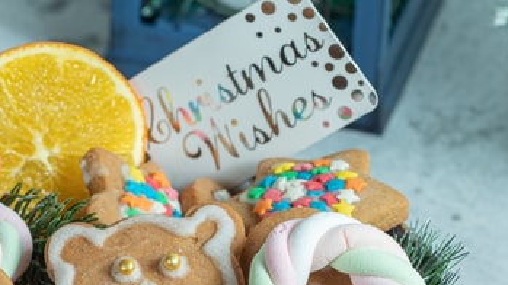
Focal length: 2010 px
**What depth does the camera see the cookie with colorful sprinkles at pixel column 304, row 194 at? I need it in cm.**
66.1 cm

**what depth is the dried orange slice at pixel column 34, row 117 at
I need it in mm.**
704 mm

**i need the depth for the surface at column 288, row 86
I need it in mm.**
686 mm

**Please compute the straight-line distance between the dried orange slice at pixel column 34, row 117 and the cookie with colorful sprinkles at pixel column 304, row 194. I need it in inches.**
4.0 in

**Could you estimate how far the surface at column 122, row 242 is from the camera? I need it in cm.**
62.1 cm

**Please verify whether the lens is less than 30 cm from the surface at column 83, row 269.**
No

